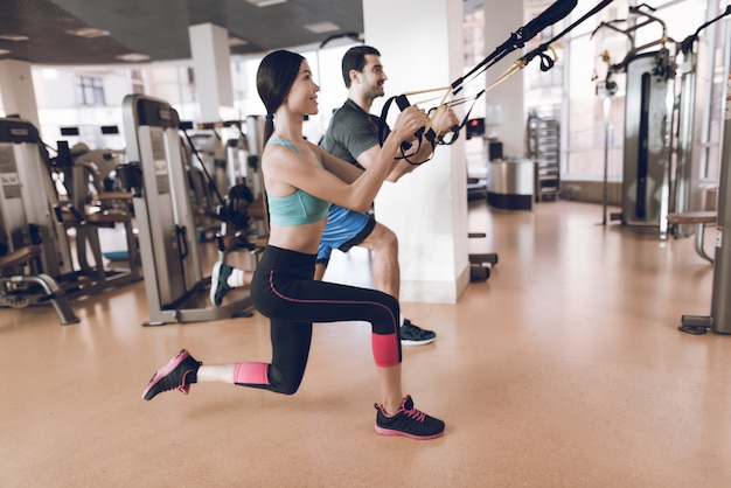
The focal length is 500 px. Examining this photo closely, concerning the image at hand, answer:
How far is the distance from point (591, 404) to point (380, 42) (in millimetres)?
2658

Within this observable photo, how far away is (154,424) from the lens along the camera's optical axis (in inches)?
83.5

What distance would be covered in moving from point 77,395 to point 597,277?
364 centimetres

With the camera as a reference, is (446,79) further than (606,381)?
Yes

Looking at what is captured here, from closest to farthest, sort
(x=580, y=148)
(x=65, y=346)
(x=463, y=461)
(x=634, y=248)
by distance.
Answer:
(x=463, y=461) < (x=65, y=346) < (x=634, y=248) < (x=580, y=148)

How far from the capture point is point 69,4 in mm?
7184

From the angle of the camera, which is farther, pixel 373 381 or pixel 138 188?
pixel 138 188

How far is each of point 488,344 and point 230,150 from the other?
4.48m

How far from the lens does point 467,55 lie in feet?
60.7

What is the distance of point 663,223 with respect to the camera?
17.0 feet

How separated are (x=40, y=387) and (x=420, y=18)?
3.16 metres

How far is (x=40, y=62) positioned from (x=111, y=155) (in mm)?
8381

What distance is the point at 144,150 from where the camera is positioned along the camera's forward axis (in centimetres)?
334

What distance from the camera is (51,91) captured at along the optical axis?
17781mm

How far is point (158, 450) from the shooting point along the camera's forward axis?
75.7 inches

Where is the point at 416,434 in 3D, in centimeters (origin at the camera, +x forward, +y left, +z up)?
(187, -19, -72)

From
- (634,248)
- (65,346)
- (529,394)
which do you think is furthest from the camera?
(634,248)

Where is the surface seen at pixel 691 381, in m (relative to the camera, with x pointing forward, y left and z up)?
(2.22, -1.46, -0.61)

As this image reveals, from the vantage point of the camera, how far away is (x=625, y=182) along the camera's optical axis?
591 cm

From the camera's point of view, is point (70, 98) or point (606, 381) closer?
point (606, 381)

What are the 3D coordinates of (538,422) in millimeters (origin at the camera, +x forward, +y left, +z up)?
(1951, -682, -701)

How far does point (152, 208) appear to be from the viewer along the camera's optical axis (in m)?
3.42

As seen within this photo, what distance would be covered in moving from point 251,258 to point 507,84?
20.3 ft
